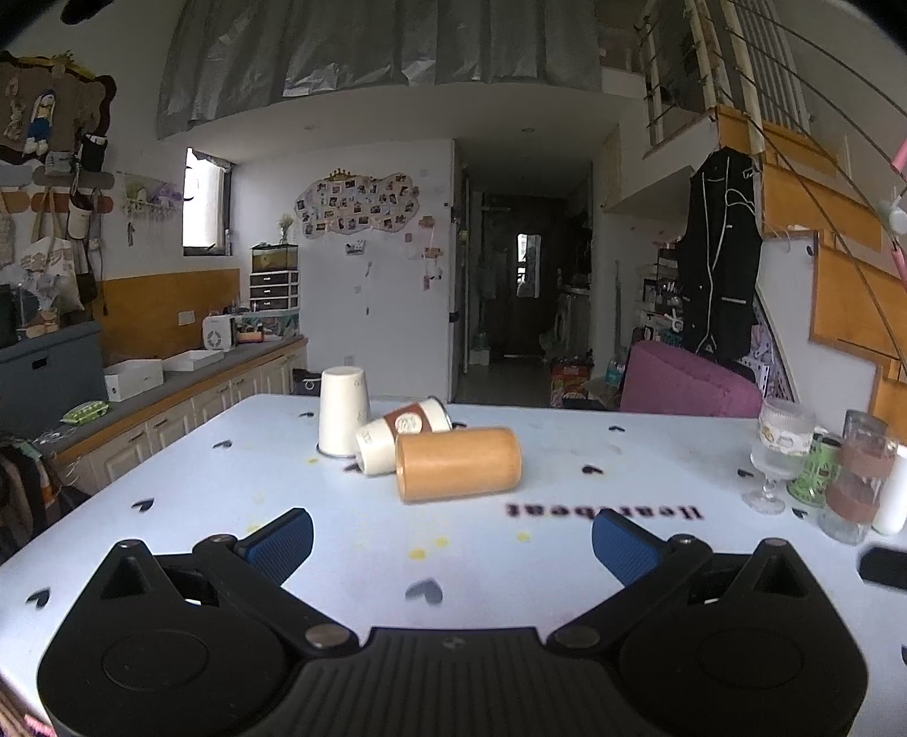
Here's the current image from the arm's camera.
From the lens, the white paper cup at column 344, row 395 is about 51 cm away.
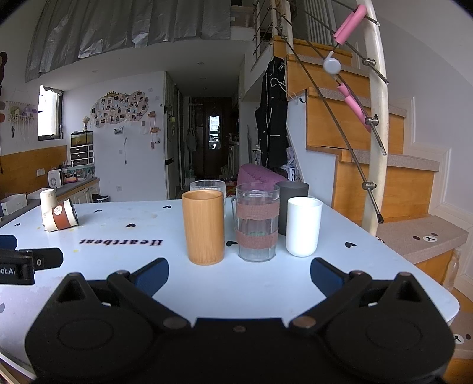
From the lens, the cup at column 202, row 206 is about 34 cm away.
